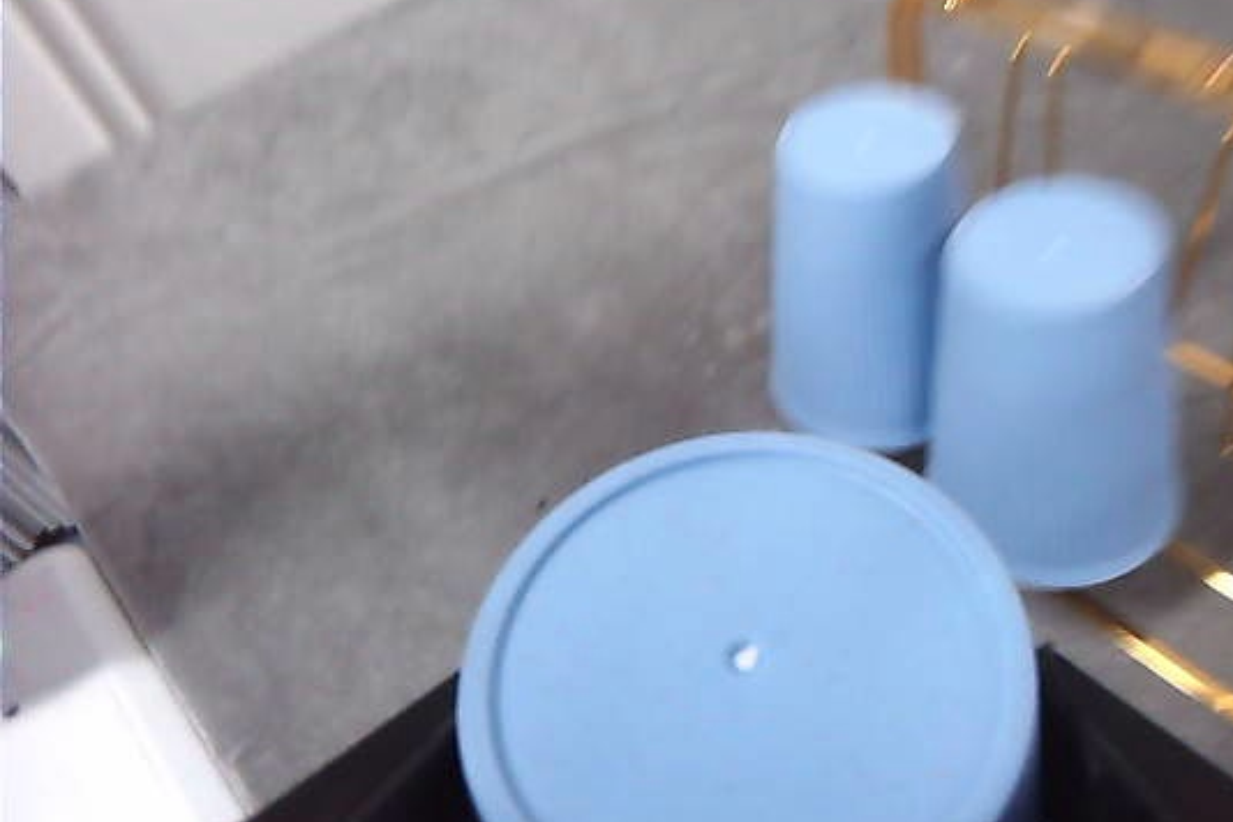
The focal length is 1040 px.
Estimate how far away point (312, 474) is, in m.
0.477
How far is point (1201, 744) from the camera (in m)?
0.333
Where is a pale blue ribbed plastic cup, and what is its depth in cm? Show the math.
Pixel: (1054, 446)
Edges: (1044, 179), (1059, 587)
Size in the image = sqrt((1059 - 1044)**2 + (587 - 179)**2) = 408 px
Real size ~ 12.4 cm
Distance = focal length * real size / size in the image = 1040 * 12.4 / 408 = 31.6 cm
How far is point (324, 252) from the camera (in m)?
0.585
